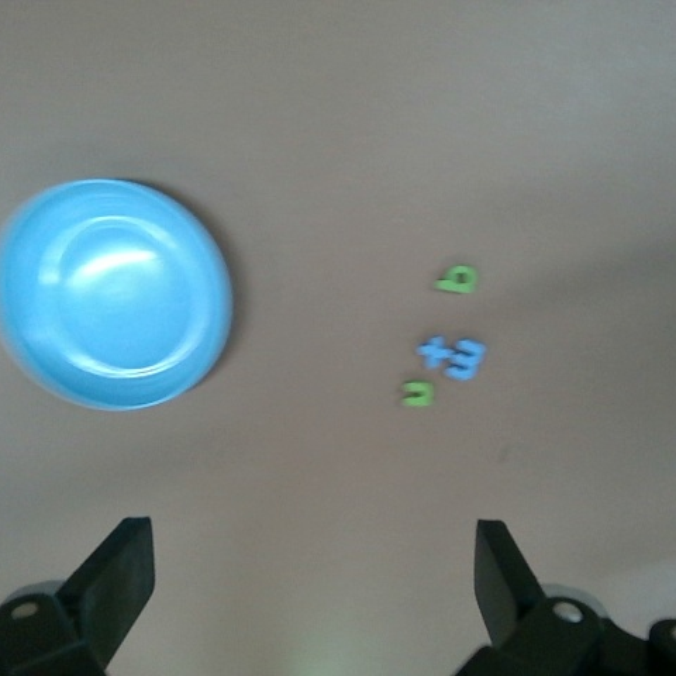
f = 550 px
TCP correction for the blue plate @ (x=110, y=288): 20.1 cm left, then 8.4 cm up
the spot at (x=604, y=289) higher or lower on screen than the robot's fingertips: higher
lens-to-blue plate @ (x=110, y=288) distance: 48.2 cm
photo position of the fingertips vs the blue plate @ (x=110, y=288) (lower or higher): lower
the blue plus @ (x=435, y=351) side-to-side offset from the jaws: 9.0 cm right
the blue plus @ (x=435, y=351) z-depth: 50.4 cm
